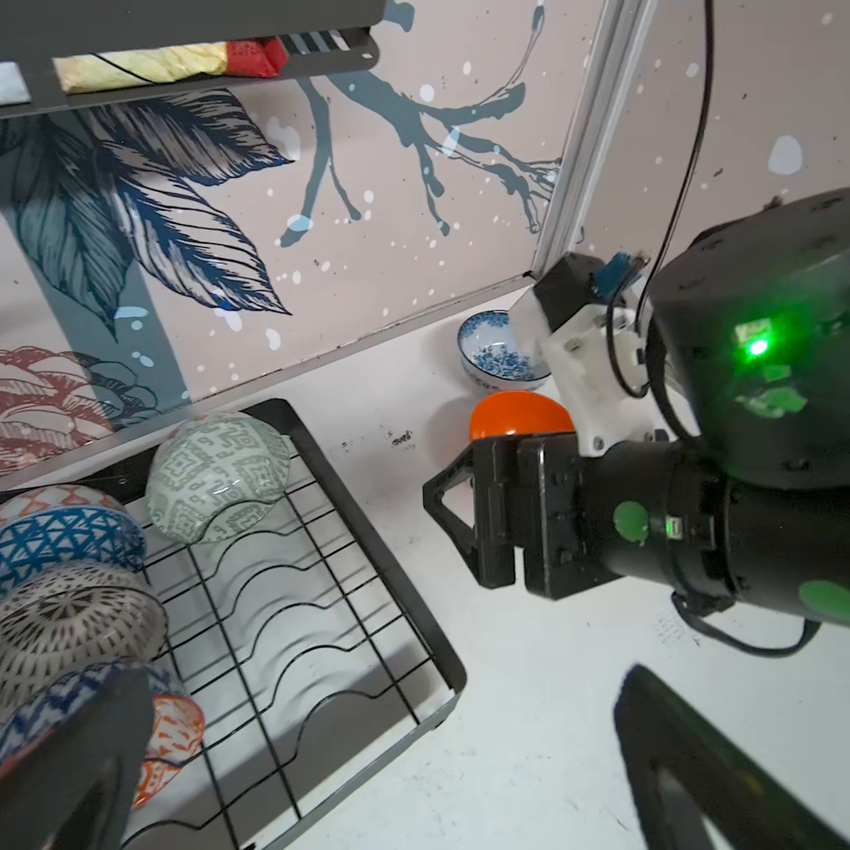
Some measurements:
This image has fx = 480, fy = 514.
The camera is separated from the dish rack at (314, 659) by 37.4 centimeters.
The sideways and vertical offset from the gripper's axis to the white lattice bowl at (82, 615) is 18.6 centimeters to the left and 15.1 centimeters down.
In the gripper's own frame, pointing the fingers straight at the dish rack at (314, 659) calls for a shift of 5.1 centimeters to the left and 24.0 centimeters down.
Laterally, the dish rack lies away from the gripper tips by 5.1 centimeters to the left.
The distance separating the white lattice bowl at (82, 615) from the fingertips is 28.4 centimeters.
